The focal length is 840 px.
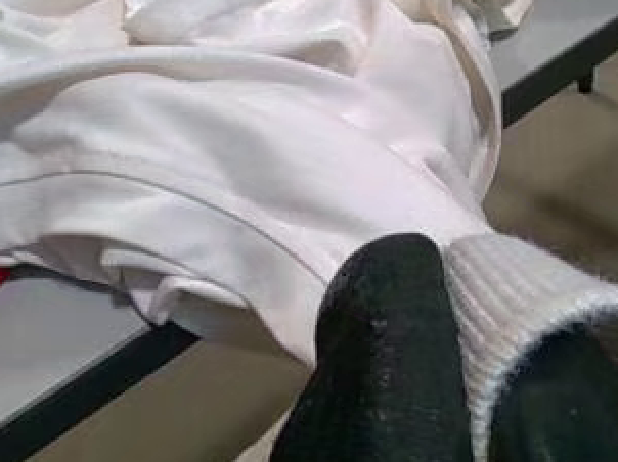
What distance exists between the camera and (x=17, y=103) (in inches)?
10.30

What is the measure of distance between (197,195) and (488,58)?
14.1 cm

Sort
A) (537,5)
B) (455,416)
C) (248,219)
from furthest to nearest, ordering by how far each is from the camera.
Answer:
1. (537,5)
2. (248,219)
3. (455,416)

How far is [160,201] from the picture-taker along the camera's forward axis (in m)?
0.24

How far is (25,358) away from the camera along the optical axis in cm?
25.0

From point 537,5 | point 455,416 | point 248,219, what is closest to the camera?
point 455,416

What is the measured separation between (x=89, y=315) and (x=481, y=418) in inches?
8.37

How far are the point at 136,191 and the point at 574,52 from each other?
187 mm

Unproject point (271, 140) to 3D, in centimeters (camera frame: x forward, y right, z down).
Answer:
(24.4, -1.1, -2.7)

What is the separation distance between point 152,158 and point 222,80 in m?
0.03

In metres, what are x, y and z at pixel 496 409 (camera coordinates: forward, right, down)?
(0.063, 0.015, 0.014)

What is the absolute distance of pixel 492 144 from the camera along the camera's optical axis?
28.6 centimetres

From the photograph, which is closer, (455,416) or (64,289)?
(455,416)

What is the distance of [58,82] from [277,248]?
3.45 inches

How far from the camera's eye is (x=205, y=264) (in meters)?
0.24

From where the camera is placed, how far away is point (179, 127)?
0.25 metres

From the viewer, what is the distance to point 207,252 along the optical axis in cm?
23.9

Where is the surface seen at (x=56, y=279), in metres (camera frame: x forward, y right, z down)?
(0.274, -0.081, 0.015)

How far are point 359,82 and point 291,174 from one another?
4.5 centimetres

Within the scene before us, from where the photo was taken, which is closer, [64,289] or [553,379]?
[553,379]

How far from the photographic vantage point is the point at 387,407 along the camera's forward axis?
0.201 feet

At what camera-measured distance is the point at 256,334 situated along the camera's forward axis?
0.25m

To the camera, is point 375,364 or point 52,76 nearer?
point 375,364
